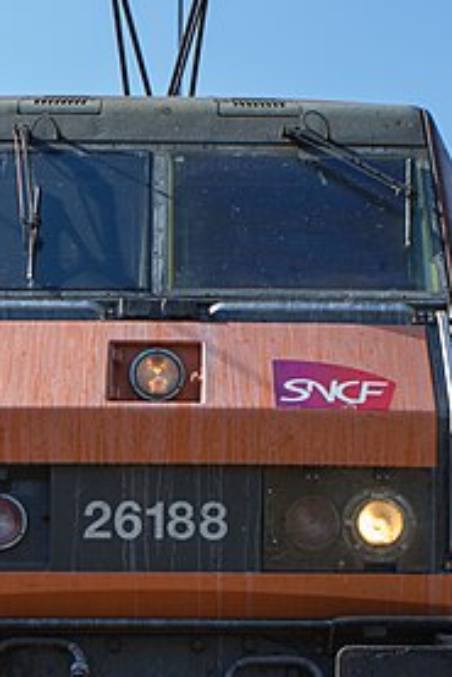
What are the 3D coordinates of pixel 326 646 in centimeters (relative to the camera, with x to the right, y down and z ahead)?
(34, 104, 544)

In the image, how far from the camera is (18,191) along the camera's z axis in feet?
20.9

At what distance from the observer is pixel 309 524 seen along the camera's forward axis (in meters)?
5.53

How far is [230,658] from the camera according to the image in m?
5.42

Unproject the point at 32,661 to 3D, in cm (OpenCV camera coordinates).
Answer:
(-65, 108, 540)

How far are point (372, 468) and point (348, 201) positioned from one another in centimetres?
138

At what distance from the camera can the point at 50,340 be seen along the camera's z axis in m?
5.78

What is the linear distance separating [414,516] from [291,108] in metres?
2.00

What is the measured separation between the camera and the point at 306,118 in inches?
263

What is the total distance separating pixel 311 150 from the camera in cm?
664

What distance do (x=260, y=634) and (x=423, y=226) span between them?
186cm

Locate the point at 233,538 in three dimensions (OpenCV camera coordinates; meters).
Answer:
(0.02, 0.68, 5.48)

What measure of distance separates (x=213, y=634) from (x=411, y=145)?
2.31 meters

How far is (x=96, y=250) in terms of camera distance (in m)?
6.24

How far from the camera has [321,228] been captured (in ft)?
21.0

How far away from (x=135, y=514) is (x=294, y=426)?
0.61 m

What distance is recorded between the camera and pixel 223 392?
5575 mm

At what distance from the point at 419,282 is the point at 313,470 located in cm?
108
